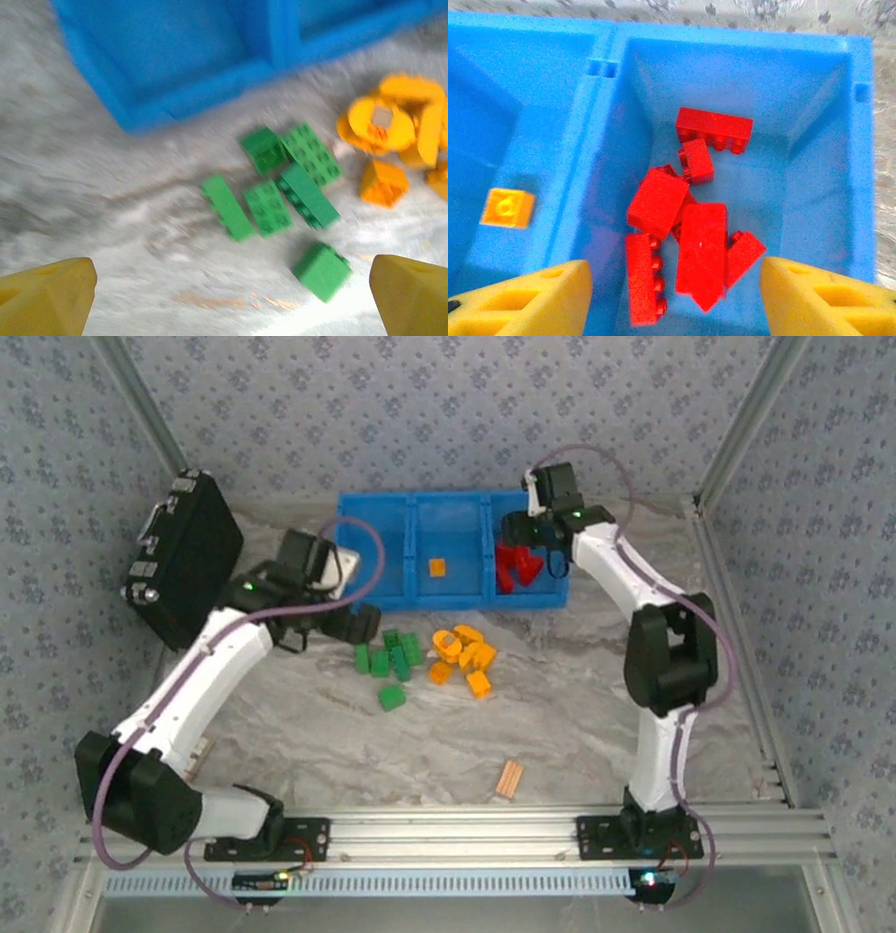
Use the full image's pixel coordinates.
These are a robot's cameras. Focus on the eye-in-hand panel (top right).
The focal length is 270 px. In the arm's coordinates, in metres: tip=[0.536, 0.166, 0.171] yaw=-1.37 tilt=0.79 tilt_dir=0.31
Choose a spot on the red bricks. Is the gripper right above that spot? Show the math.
Red bricks: at (686, 238)
Going straight down, the gripper lands at: (691, 268)
Offset right in the image ≈ -0.003 m
Offset up in the image ≈ 0.021 m
Image right, in the arm's axes = (cos(yaw), sin(yaw)) = (cos(-1.37), sin(-1.37)) = (0.199, -0.980)
Image up, in the arm's axes = (-sin(yaw), cos(yaw)) = (0.980, 0.199)
Move = offset right × image right + offset up × image up = -0.003 × (0.199, -0.980) + 0.021 × (0.980, 0.199) = (0.020, 0.007) m
Goal = tip + move = (0.536, 0.166) + (0.020, 0.007) = (0.556, 0.173) m
Distance to move = √(0.020² + 0.007²) = 0.021 m
Lined up (within 0.02 m)? 0.021 ≥ 0.02, so no
